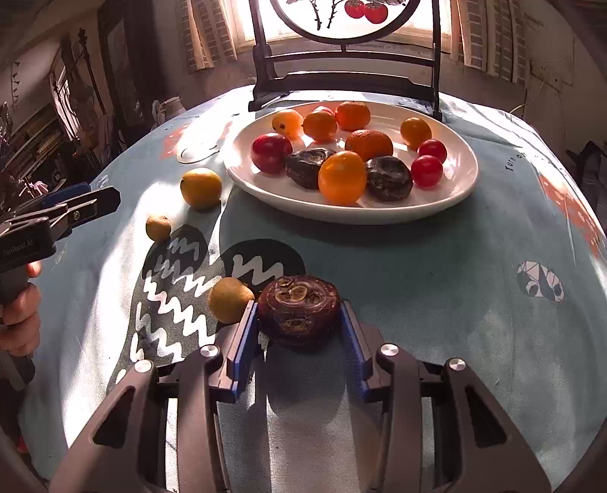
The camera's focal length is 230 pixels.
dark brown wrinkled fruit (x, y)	<299, 306>
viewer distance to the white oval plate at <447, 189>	17.2 centimeters
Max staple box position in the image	not in view
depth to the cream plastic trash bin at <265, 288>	cream plastic trash bin not visible
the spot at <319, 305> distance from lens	10.9 centimeters
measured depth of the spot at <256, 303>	11.6 centimeters
